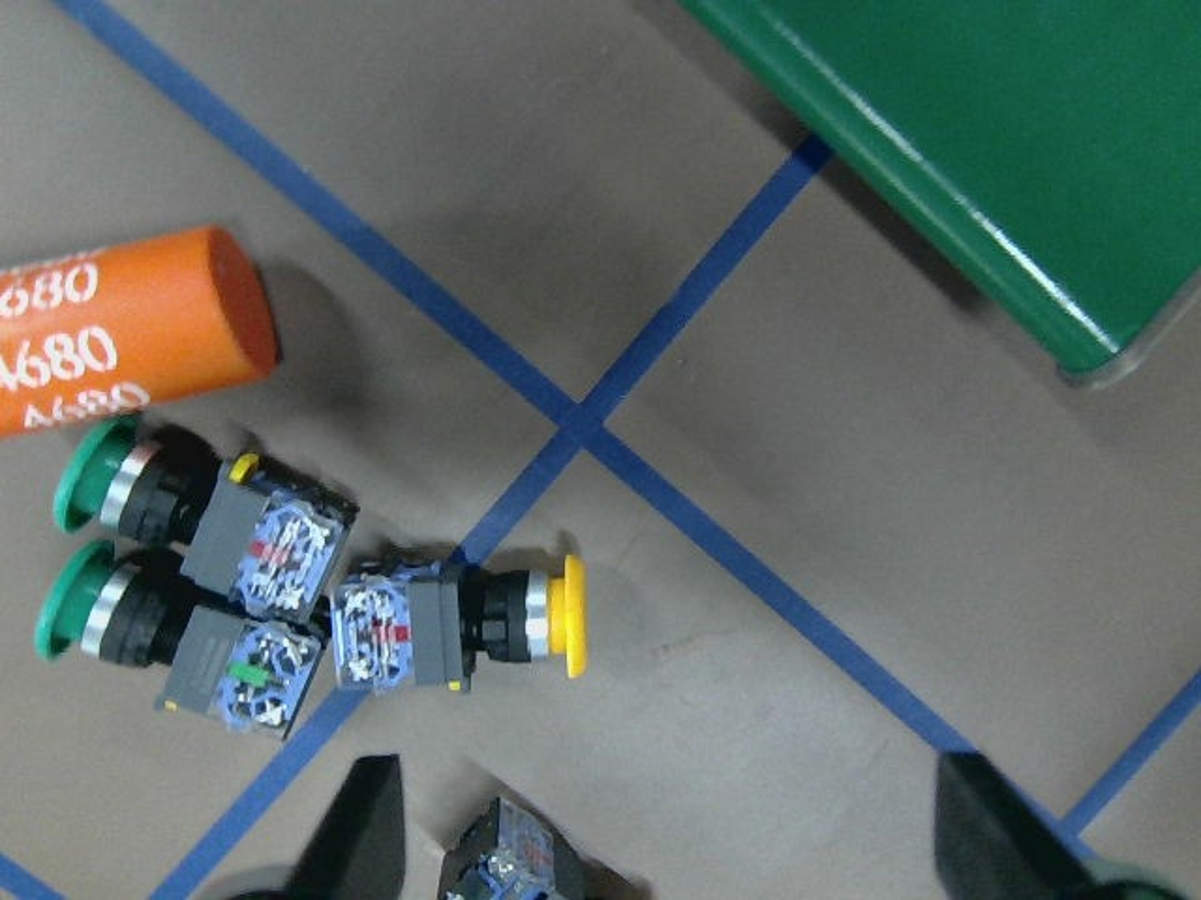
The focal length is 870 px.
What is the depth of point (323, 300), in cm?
27.5
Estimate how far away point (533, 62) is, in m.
0.271
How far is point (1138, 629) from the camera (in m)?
0.316
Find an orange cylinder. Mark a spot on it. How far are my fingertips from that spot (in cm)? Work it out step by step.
Where the fingertips would meet: pixel (672, 765), depth ≈ 16.0 cm
Orange cylinder: pixel (115, 329), depth ≈ 22.8 cm
Forward = object depth - fingertip depth = 22.8 - 16.0 = 6.8 cm
Right of the fingertips ≈ -14.1 cm
Down from the fingertips ≈ -9.0 cm
Distance = √(forward² + right² + down²) = √(6.8² + (-14.1)² + (-9.0)²) = 18.1 cm
